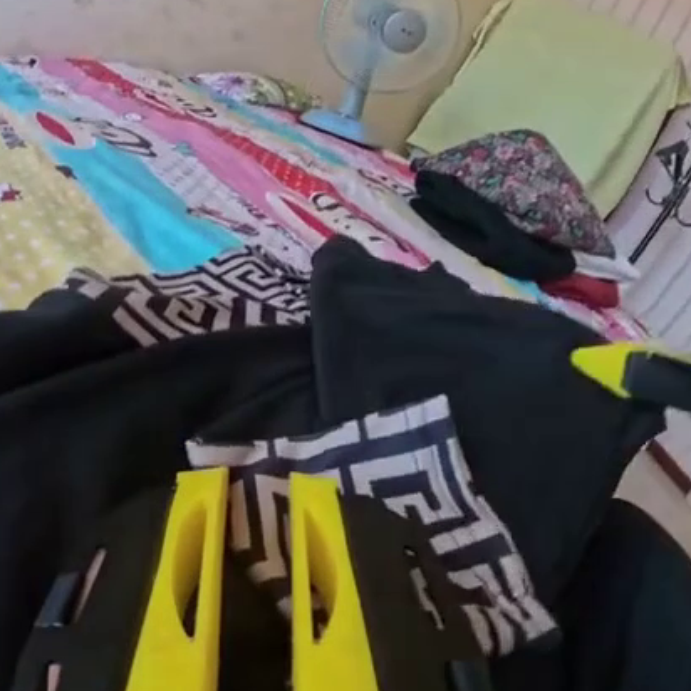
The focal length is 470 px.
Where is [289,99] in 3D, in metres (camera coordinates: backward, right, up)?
(-1.622, -0.163, 0.884)

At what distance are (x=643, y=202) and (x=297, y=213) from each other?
2275 mm

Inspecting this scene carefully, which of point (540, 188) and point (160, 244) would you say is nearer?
point (160, 244)

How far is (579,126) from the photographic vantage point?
206.6cm

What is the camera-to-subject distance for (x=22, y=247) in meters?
0.300

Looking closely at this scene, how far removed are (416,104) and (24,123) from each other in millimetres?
2208

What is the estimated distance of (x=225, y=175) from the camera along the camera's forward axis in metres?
0.656

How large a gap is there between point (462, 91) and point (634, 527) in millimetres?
2476

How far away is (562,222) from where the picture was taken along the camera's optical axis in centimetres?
91.0

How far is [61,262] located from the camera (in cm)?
30.1

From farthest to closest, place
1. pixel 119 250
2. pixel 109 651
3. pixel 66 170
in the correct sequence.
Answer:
pixel 66 170 → pixel 119 250 → pixel 109 651

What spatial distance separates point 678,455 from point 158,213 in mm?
2830

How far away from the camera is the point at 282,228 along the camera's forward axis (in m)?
0.567

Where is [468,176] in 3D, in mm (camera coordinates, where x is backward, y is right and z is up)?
(-953, 251, 347)

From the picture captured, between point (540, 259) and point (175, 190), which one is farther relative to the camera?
point (540, 259)

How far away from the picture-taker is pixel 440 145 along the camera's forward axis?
241.7 centimetres

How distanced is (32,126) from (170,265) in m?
0.423

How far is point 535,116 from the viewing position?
2168 millimetres

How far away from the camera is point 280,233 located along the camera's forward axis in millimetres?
544

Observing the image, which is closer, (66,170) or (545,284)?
(66,170)

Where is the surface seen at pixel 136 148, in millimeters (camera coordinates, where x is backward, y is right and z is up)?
(-611, -272, 291)

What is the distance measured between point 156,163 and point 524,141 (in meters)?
0.781

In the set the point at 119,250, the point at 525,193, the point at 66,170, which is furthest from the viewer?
the point at 525,193
